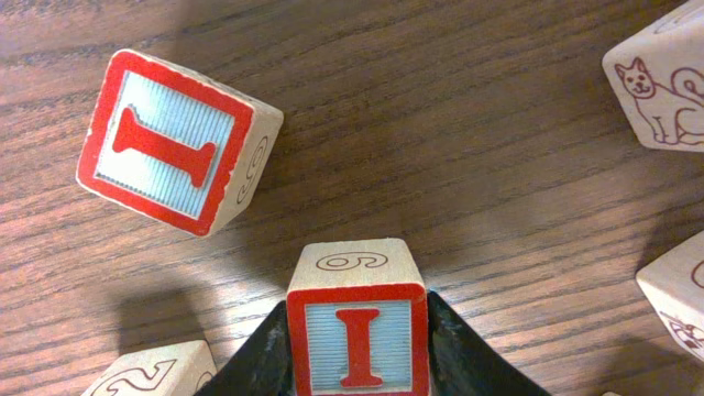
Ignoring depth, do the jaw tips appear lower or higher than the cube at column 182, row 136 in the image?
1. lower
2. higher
1
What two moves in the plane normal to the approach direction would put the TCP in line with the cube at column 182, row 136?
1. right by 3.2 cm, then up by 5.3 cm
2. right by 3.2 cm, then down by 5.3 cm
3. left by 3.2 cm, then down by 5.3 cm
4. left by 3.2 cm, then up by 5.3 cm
4
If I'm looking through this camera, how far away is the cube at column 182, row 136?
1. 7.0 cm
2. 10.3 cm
1
